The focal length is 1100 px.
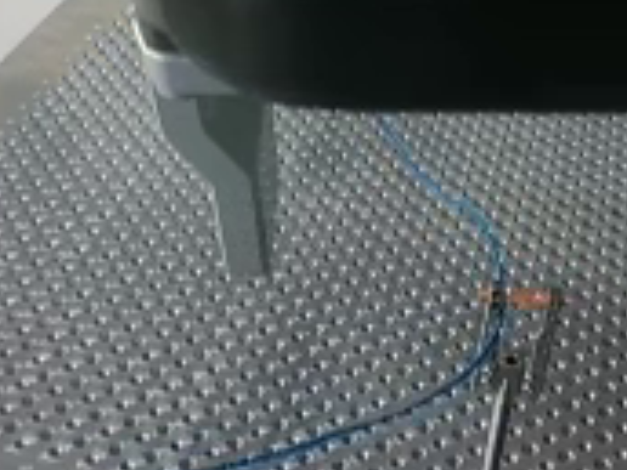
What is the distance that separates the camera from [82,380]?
0.65m

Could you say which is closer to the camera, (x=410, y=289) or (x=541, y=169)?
(x=410, y=289)

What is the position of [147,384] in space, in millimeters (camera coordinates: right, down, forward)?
(-95, 86, 651)

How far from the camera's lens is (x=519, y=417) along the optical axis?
636mm

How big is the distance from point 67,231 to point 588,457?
0.37 meters

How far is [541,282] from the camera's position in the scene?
0.72 m

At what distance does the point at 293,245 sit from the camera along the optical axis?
29.61 inches

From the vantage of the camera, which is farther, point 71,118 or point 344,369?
point 71,118

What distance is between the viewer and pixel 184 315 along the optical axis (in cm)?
69.8

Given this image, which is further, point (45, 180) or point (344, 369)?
point (45, 180)

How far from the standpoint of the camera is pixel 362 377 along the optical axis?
65.8 cm

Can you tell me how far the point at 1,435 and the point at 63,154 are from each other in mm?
268

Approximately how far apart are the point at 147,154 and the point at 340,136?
0.15 meters

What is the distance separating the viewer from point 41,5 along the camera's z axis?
5.921ft

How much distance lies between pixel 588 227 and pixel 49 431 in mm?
390

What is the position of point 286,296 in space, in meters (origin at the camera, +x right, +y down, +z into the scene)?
(-0.017, 0.040, 0.712)

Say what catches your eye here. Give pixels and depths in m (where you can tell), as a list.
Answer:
- clip [504,391]: 0.521 m
- blue cable [384,424]

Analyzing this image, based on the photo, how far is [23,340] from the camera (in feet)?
2.22
